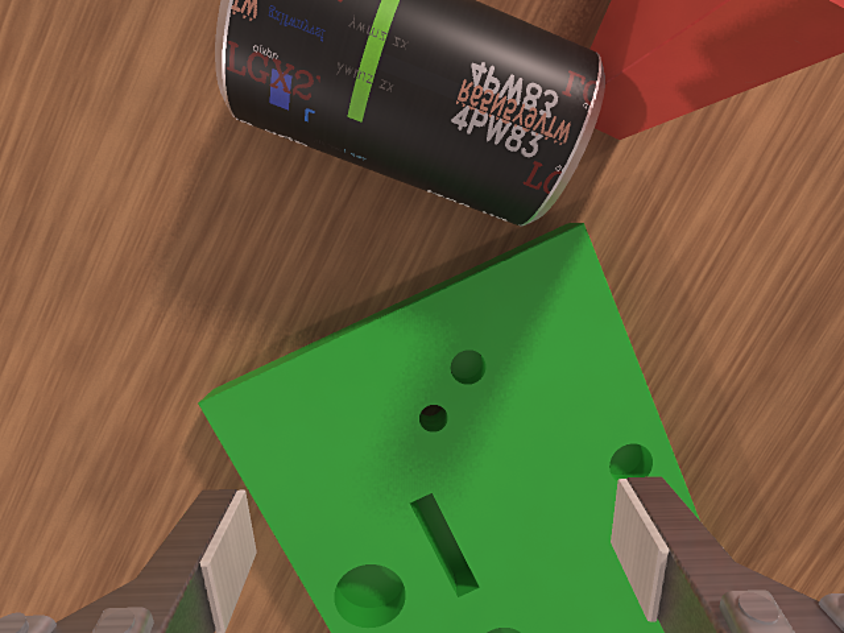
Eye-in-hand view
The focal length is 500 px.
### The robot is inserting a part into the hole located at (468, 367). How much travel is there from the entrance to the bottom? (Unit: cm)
0.9

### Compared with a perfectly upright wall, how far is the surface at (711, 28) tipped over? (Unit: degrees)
0

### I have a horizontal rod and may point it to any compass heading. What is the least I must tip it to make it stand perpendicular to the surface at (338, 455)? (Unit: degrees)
90

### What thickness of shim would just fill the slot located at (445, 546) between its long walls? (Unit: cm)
1.1

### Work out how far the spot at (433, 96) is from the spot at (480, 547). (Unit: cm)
19.4

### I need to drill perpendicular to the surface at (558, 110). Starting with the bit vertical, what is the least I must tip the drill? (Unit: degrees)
2

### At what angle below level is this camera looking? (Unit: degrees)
80

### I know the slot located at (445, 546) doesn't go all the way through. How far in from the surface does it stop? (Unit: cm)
1.7

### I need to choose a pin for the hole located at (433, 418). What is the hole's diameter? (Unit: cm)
1.3

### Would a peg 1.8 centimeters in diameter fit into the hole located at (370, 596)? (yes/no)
Yes

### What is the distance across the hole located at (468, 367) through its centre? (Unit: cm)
1.6

